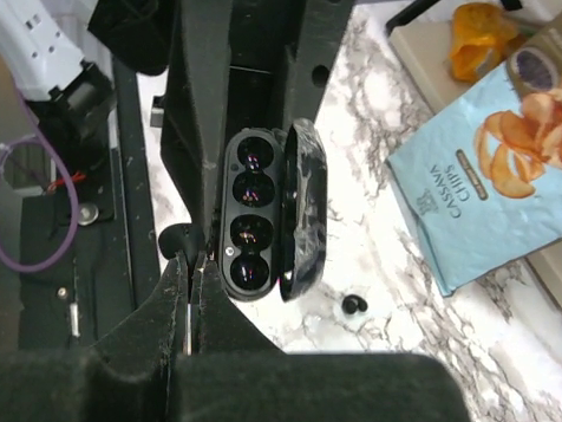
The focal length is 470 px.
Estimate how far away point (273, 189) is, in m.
0.184
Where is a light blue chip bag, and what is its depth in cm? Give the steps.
Position in the image: (492, 174)
Edges: (484, 78), (560, 238)
Apparent size = √((560 − 484)² + (238 − 78)²) = 177 px
Actual size ≈ 17.7 cm
Depth = focal length × actual size / apparent size = 470 × 17.7 / 177 = 47.0 cm
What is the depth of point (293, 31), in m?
0.199
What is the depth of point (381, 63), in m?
0.713
